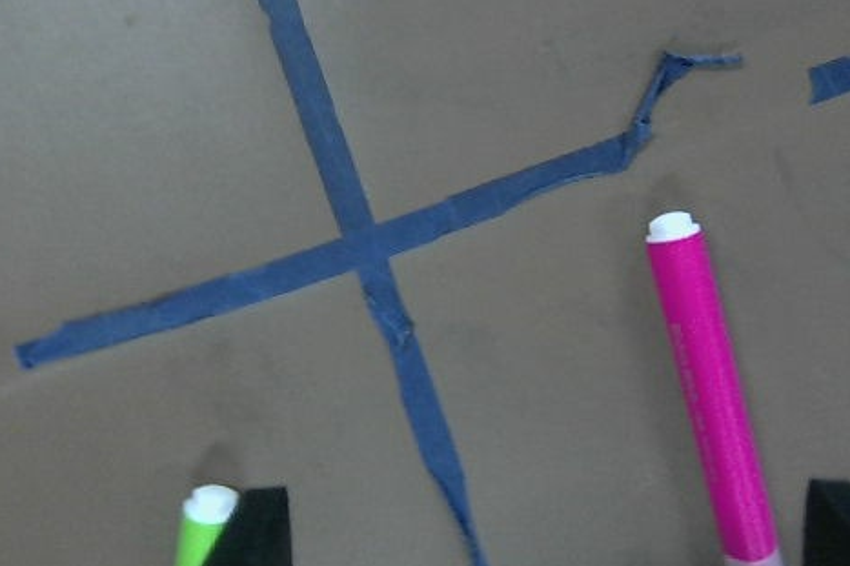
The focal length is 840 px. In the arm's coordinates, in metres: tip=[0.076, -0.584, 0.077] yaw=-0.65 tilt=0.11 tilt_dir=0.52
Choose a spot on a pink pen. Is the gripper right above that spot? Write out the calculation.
Pink pen: pixel (688, 295)
Where the gripper would land: (511, 409)
Gap right in the picture ≈ 0.049 m
Gap up in the picture ≈ 0.032 m
Picture right, in the arm's axes = (cos(yaw), sin(yaw)) = (cos(-0.65), sin(-0.65)) = (0.796, -0.605)
Picture up, in the arm's axes = (-sin(yaw), cos(yaw)) = (0.605, 0.796)
Move = gap right * picture right + gap up * picture up = 0.049 * (0.796, -0.605) + 0.032 * (0.605, 0.796) = (0.058, -0.004) m
Goal = tip + move = (0.076, -0.584) + (0.058, -0.004) = (0.134, -0.588) m
Distance to move = sqrt(0.058^2 + (-0.004)^2) = 0.058 m
Lined up (within 0.02 m)? 0.058 >= 0.02, so no
